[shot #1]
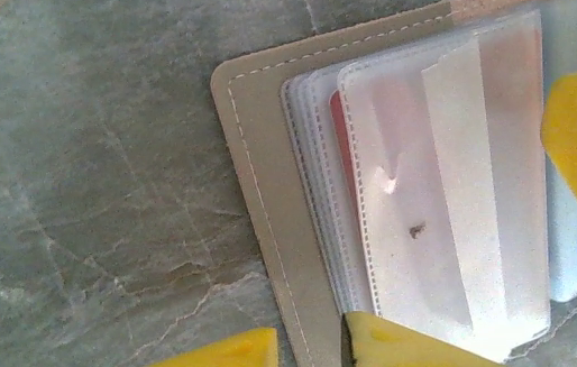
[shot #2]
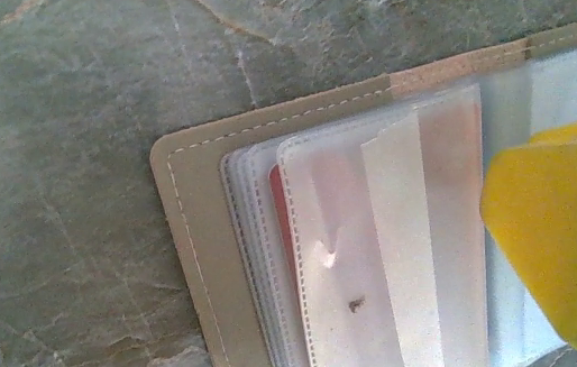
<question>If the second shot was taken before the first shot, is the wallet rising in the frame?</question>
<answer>yes</answer>
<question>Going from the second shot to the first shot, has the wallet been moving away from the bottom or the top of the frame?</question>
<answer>the bottom</answer>
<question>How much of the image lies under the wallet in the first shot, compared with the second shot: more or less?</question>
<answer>more</answer>
